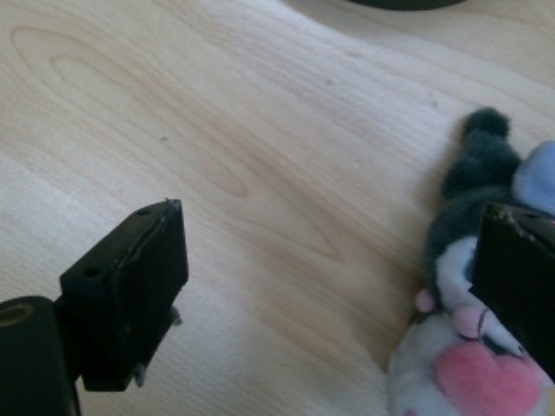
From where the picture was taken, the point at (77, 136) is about 0.17 m away.
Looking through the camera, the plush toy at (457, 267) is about 0.12 m away.
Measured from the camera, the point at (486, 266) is 0.09 m away.
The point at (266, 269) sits 0.17 m from the camera.
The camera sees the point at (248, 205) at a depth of 0.17 m.
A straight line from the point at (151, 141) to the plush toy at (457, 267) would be 0.13 m long.
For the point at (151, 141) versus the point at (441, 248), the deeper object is the point at (151, 141).
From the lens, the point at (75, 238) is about 0.17 m away.
